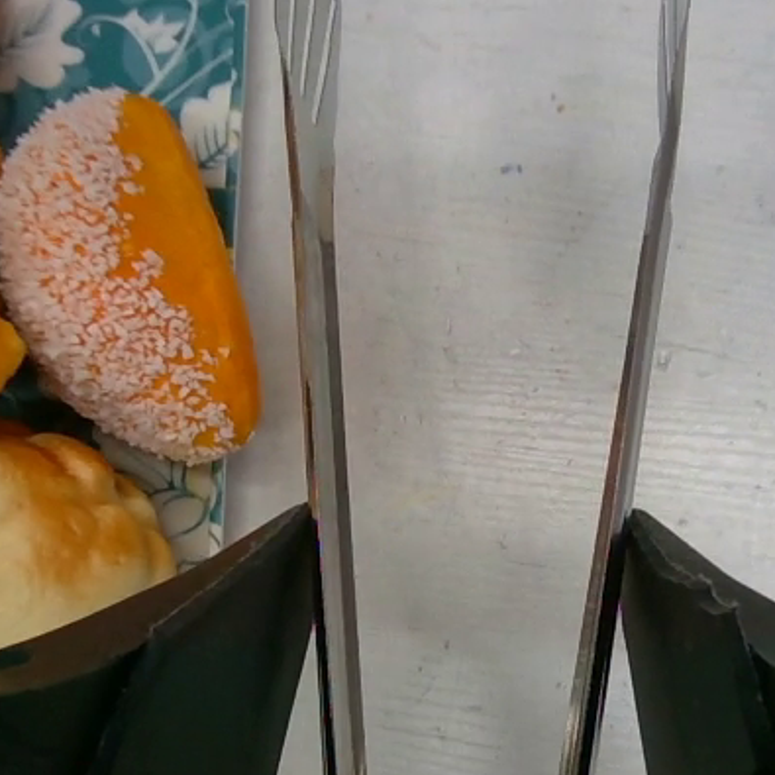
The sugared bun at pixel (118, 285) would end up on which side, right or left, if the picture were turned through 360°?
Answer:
left
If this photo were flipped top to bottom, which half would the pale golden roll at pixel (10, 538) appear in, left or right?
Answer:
left
